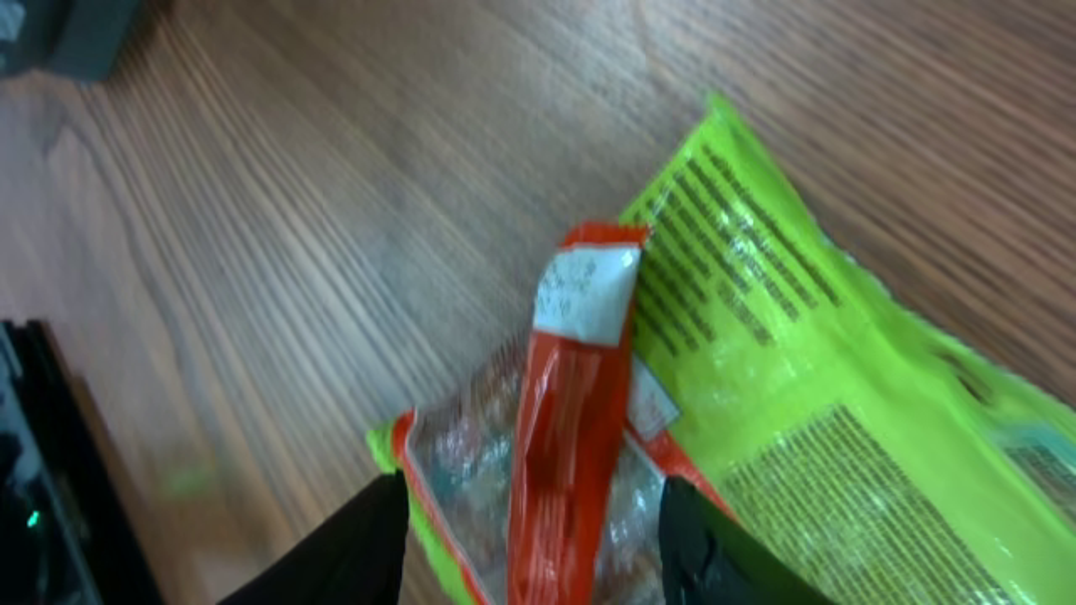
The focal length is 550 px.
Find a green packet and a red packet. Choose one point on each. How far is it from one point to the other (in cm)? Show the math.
Green packet: at (883, 454), depth ≈ 12.5 cm
Red packet: at (574, 405), depth ≈ 13.6 cm
Offset in the image plane ≈ 7.2 cm
Depth offset = 13.6 - 12.5 = 1.1 cm
Straight-line distance = √(offset in the image plane² + depth offset²) = √(7.2² + 1.1²) = 7.3 cm
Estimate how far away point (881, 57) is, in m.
0.136
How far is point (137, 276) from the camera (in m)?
0.303
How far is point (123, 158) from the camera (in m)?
0.312
